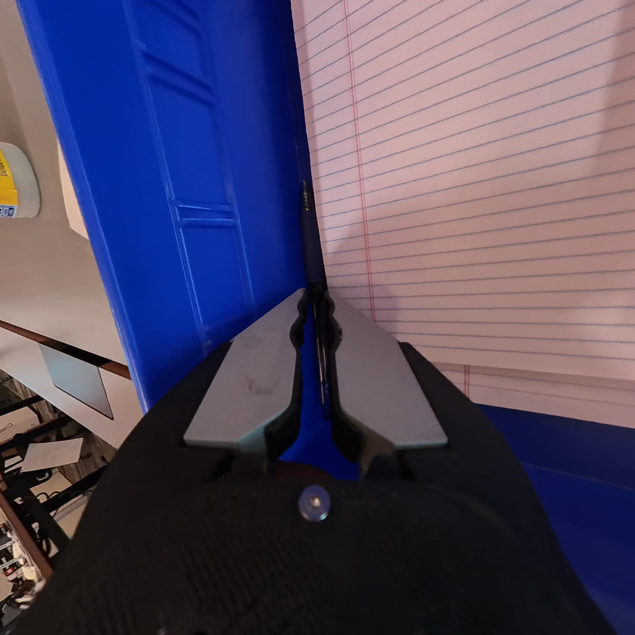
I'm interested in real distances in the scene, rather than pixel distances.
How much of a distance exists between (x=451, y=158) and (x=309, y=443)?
0.16m

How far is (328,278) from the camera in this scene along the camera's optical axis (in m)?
0.15

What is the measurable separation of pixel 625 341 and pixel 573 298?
22 millimetres

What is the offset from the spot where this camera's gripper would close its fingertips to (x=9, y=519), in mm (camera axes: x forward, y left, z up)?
(1318, 1702, -1131)

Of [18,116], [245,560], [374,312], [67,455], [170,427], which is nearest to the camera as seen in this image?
[245,560]

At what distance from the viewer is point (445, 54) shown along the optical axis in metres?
0.10

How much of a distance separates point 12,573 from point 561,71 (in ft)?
9.33

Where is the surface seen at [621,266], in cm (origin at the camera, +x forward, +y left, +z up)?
(9.4, -10.7, 1.8)

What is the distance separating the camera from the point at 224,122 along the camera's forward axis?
115 mm

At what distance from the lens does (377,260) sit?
0.14 meters

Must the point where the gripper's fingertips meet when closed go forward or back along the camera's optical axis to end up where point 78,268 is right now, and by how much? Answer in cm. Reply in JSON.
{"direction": "forward", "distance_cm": 17.8}

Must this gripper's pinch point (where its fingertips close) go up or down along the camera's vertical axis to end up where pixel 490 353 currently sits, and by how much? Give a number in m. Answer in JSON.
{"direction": "down", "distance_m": 0.031}

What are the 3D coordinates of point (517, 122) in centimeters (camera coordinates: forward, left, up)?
(9.7, -7.3, 7.1)

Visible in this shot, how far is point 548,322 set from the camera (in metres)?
0.11

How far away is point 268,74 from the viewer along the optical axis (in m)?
0.13

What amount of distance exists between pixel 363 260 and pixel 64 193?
354mm

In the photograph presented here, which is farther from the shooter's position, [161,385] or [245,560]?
[161,385]

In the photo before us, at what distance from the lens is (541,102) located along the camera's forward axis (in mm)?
93

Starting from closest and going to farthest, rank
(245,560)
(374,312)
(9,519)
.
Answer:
1. (245,560)
2. (374,312)
3. (9,519)

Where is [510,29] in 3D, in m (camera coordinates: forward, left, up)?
(0.091, -0.066, 0.099)

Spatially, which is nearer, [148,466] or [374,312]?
[148,466]

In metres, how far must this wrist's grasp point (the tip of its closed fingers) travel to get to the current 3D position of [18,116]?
0.43

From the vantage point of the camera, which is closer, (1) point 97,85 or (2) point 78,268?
(1) point 97,85

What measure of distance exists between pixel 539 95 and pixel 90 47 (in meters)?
0.14

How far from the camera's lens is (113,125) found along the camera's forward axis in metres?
0.08

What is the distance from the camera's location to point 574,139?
0.298 feet

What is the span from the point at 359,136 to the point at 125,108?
9.2cm
